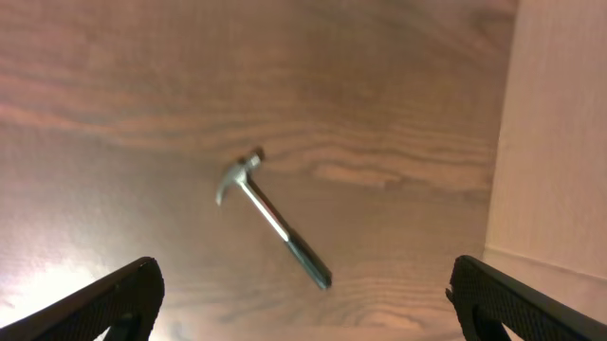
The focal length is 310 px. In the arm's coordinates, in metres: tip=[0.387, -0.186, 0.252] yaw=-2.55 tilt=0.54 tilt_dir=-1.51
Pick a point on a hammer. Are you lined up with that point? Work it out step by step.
Hammer: at (237, 176)
Where the gripper would land: (233, 207)
Error right in the image ≈ 0.003 m
Error up in the image ≈ 0.035 m
Image right, in the arm's axes = (cos(yaw), sin(yaw)) = (cos(-2.55), sin(-2.55)) = (-0.830, -0.558)
Image up, in the arm's axes = (-sin(yaw), cos(yaw)) = (0.558, -0.830)
Move = error right * image right + error up * image up = 0.003 * (-0.830, -0.558) + 0.035 * (0.558, -0.830) = (0.017, -0.031) m
New position = tip + move = (0.387, -0.186) + (0.017, -0.031) = (0.404, -0.217) m
Length of the move = sqrt(0.017^2 + (-0.031)^2) = 0.035 m
Lined up (within 0.02 m)? 0.035 >= 0.02, so no
